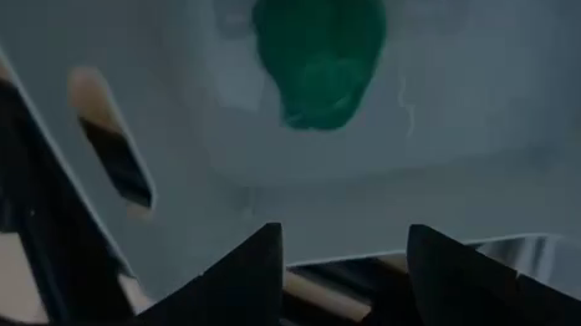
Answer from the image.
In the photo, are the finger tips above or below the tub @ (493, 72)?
Below.
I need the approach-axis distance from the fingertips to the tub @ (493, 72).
Roughly 96 millimetres.
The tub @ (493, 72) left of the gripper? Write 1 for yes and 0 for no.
0
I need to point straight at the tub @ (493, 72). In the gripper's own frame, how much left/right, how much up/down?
Right 76 millimetres; up 36 millimetres.
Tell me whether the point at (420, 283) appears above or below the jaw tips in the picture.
Below.
